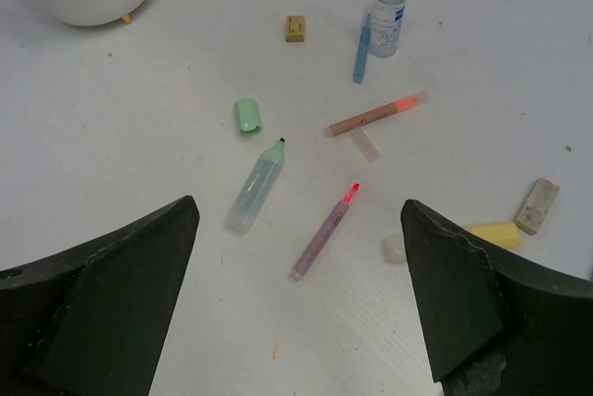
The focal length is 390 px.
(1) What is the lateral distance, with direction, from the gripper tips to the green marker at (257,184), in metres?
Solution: Left by 0.049 metres
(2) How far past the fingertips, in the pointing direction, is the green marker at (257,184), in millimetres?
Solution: Approximately 137 millimetres
